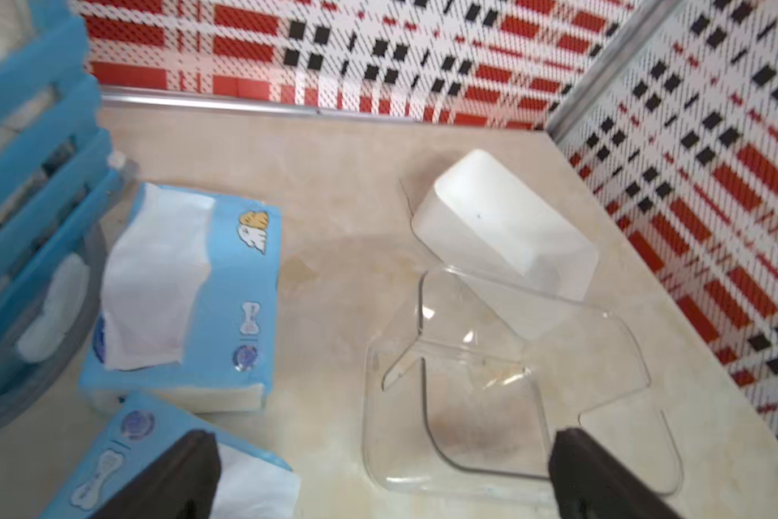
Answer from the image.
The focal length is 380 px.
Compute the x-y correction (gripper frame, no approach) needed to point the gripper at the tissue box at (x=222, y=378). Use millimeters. left 92 mm, down 80 mm
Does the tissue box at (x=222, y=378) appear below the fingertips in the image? no
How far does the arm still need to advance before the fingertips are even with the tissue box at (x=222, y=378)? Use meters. roughly 0.100 m
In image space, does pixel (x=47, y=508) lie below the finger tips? yes
